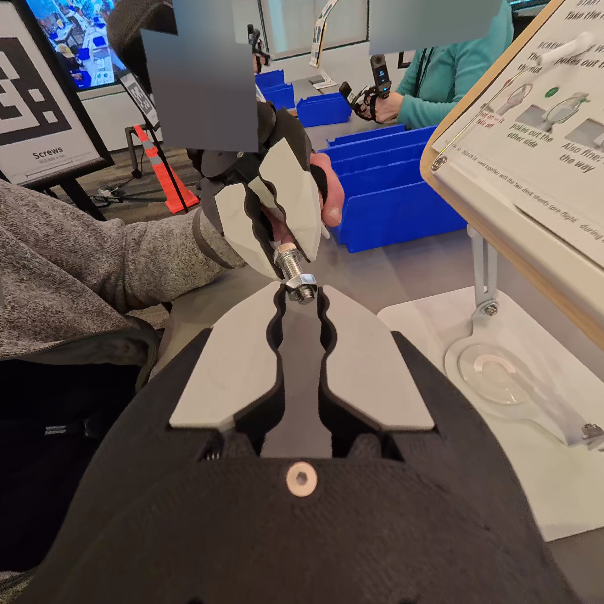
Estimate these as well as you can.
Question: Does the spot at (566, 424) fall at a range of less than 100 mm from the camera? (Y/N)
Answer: N.

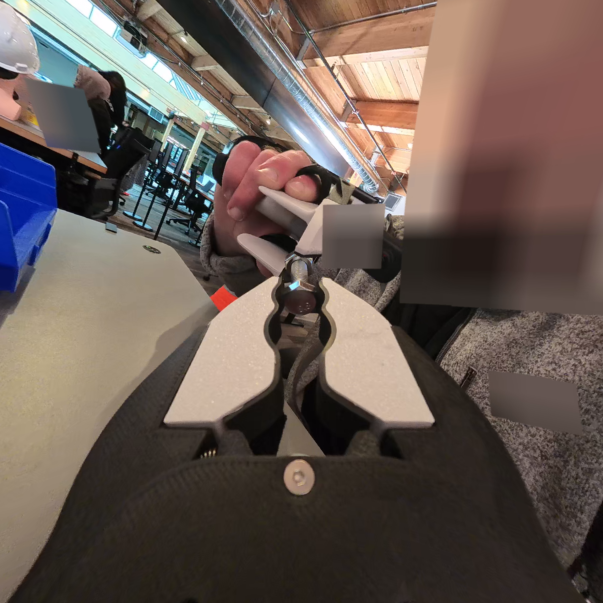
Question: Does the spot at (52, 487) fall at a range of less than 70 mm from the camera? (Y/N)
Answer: N.

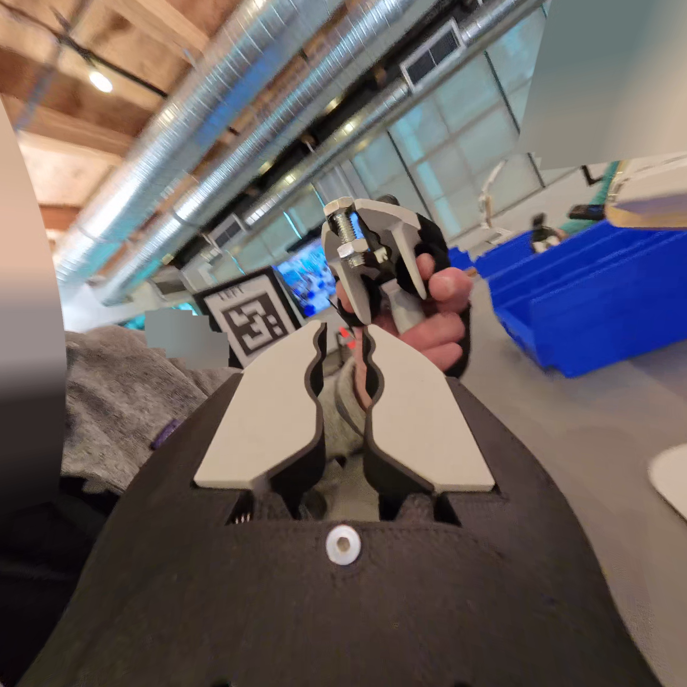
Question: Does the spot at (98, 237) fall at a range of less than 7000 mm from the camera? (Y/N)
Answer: Y.

